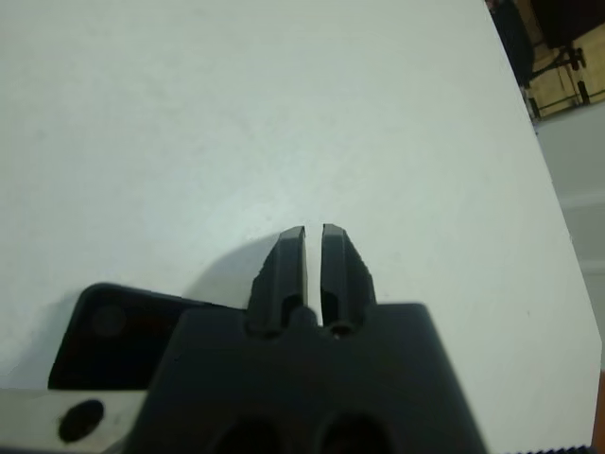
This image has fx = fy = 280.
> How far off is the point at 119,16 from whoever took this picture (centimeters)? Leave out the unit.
9.5
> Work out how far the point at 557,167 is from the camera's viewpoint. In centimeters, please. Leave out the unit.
207.5
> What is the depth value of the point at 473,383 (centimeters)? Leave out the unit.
21.0
